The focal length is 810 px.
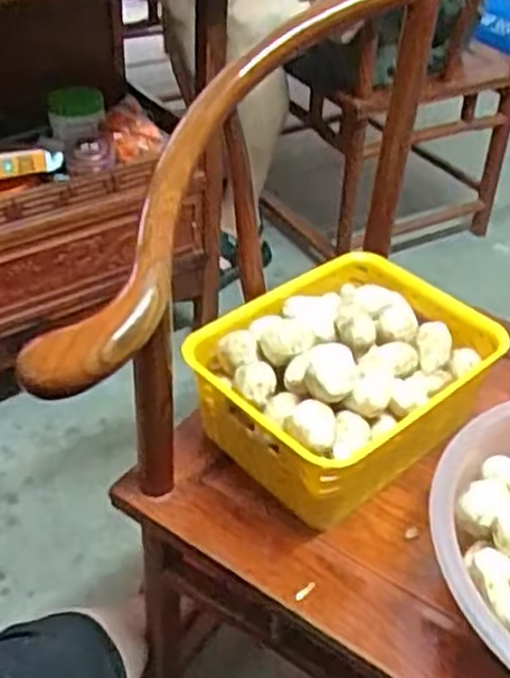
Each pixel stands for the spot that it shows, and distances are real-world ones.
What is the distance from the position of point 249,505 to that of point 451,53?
38.33 inches

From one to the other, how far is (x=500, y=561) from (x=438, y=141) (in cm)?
114.6

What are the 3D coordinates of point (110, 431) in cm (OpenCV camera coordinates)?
(-23.2, 14.7, 131.8)

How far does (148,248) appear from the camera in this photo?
1.995ft

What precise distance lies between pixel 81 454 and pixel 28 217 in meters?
0.386

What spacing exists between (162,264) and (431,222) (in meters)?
1.192

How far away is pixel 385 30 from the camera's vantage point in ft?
4.132

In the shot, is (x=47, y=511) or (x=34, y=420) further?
(x=34, y=420)

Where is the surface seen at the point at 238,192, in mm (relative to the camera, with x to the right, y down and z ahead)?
(-16, -142, 778)

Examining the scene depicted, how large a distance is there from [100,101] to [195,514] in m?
0.770

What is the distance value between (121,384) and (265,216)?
551 millimetres

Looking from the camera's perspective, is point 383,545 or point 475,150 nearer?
point 383,545

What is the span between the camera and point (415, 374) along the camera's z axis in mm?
730

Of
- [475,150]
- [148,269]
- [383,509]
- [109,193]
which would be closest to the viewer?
[148,269]

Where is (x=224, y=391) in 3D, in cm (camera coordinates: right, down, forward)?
(-2.6, 4.4, 69.2)

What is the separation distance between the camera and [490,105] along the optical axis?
1525mm

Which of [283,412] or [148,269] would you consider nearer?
[148,269]

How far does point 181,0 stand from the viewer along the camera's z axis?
4.933 ft

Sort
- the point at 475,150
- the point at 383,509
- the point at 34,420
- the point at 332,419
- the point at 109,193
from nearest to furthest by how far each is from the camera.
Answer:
the point at 332,419 → the point at 383,509 → the point at 109,193 → the point at 34,420 → the point at 475,150

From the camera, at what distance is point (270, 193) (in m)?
1.786

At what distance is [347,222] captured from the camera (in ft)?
5.016

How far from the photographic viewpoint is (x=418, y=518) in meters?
0.720

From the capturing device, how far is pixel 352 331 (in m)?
0.719
